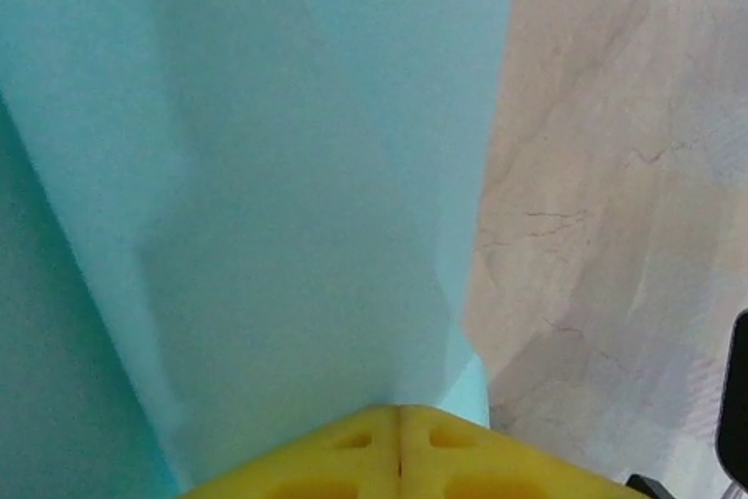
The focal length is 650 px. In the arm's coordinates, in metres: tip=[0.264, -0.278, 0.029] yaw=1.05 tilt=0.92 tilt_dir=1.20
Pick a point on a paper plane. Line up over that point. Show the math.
Paper plane: at (204, 128)
Where the gripper would land: (337, 411)
Gap right in the picture ~ -0.021 m
Gap up in the picture ~ 0.048 m
Picture right, in the arm's axes = (cos(yaw), sin(yaw)) = (cos(1.05), sin(1.05)) = (0.498, 0.867)
Picture up, in the arm's axes = (-sin(yaw), cos(yaw)) = (-0.867, 0.498)
Move = gap right * picture right + gap up * picture up = -0.021 * (0.498, 0.867) + 0.048 * (-0.867, 0.498) = (-0.052, 0.006) m
Target = tip + move = (0.264, -0.278) + (-0.052, 0.006) = (0.212, -0.272) m
Distance to move = sqrt((-0.052)**2 + 0.006**2) = 0.052 m
Lined up to begin with (within 0.02 m)? 0.052 >= 0.02, so no
